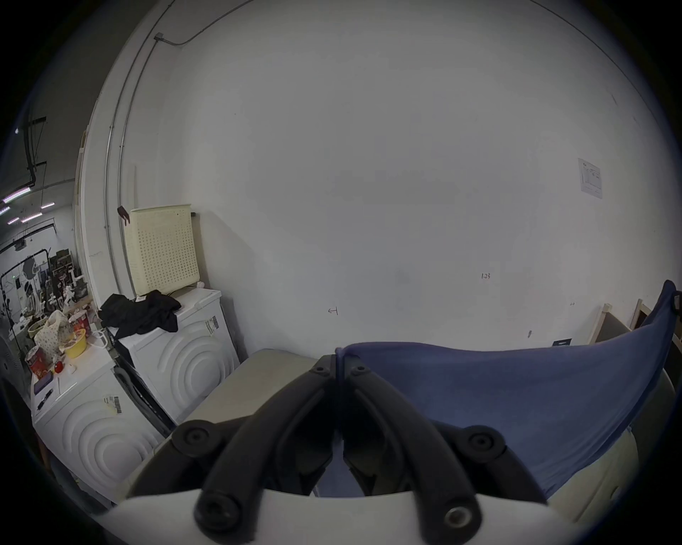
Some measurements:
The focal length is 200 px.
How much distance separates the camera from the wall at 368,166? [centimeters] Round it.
68

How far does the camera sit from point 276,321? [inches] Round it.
40

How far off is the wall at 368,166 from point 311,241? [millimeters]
378

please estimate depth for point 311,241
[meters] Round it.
0.83

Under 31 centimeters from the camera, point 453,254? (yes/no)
No.

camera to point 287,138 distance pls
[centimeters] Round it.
72

